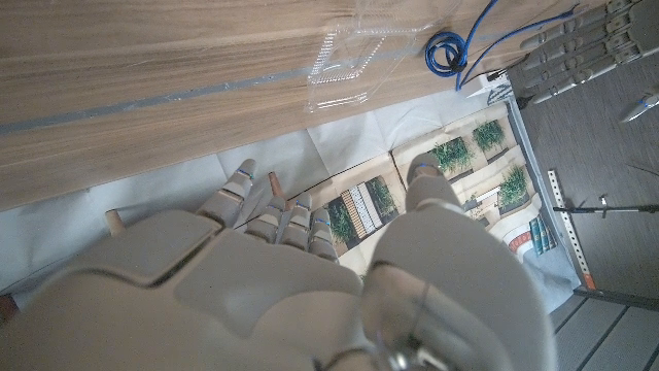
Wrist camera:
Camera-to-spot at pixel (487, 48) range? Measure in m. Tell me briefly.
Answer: Around 0.573m.
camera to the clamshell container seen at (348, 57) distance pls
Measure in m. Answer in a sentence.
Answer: The camera is 0.349m from the clamshell container seen at (348, 57).
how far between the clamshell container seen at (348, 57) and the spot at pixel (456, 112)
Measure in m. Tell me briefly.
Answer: Around 0.709m, point to point.
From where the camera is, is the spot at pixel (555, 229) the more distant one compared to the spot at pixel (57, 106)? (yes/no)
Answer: yes
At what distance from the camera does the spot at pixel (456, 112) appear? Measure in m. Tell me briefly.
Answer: Approximately 0.882m.
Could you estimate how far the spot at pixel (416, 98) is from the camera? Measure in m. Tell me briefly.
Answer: 0.812m, roughly.
